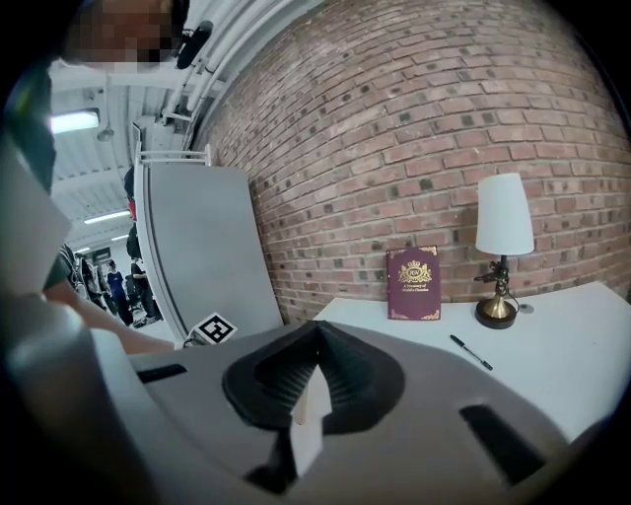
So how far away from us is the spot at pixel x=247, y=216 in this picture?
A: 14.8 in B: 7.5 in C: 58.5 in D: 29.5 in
D
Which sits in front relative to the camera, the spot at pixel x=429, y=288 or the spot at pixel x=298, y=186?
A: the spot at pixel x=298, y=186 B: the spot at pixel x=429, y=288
B
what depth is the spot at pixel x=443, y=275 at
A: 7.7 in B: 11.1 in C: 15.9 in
C
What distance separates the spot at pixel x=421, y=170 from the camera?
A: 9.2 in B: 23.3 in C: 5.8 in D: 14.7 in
D
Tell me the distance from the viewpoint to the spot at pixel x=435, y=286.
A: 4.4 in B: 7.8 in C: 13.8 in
C
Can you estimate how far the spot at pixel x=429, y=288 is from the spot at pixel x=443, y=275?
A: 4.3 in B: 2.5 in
A
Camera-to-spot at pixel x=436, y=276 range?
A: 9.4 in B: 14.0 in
B
